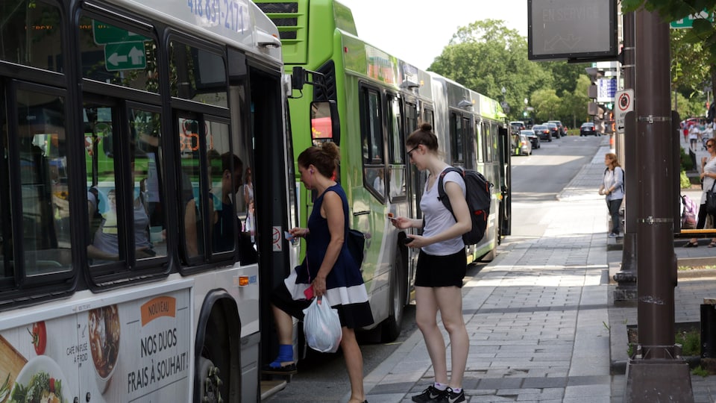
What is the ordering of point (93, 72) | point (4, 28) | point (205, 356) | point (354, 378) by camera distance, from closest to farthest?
point (4, 28) → point (93, 72) → point (205, 356) → point (354, 378)

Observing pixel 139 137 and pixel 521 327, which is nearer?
pixel 139 137

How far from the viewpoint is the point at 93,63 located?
471 centimetres

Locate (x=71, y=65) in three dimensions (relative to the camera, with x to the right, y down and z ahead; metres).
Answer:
(-1.15, -0.55, 4.51)

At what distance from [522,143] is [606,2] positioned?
60.3 meters

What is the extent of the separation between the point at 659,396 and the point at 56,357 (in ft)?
14.4

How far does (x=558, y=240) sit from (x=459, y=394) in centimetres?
1772

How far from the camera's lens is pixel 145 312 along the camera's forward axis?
5211 mm

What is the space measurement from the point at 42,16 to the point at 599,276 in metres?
13.8

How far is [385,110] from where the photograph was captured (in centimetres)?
1157

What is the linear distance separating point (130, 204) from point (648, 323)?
152 inches

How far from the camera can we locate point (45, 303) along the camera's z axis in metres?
4.16

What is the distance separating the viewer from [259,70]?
753cm

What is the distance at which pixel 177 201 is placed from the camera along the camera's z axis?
5.70 m

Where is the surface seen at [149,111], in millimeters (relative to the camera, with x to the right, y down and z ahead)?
(-1000, -431, 5375)

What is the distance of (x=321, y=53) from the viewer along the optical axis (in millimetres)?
9859

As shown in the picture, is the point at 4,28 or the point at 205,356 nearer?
the point at 4,28

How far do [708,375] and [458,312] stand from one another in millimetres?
2138

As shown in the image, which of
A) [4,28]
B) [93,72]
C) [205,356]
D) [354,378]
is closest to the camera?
[4,28]

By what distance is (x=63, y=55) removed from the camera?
14.5 feet

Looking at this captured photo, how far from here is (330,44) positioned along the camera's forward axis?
986 centimetres

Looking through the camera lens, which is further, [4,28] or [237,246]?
[237,246]

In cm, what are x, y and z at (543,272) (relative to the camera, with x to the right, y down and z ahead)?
(299, 114, 1809)
